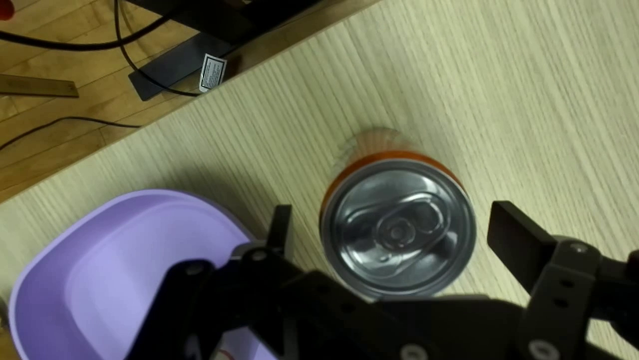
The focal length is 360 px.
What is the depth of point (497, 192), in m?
0.226
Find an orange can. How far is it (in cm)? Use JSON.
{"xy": [398, 231], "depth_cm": 13.0}
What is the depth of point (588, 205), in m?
0.223
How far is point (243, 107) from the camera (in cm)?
22.9
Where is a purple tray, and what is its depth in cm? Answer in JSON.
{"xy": [85, 288], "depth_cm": 26.2}
